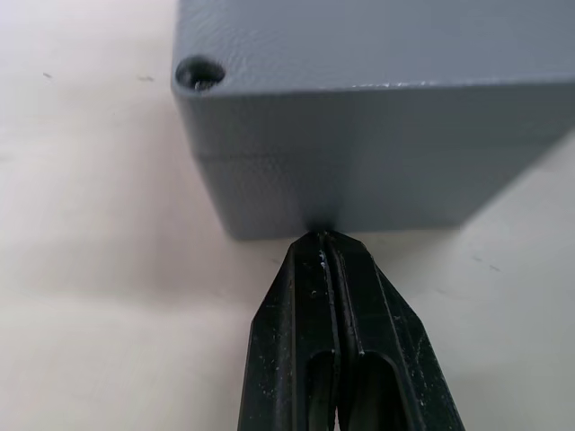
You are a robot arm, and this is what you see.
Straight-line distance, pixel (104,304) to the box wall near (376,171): seven centimetres.
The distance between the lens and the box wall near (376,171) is seven centimetres.
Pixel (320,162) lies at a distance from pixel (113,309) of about six centimetres.
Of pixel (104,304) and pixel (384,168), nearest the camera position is pixel (384,168).
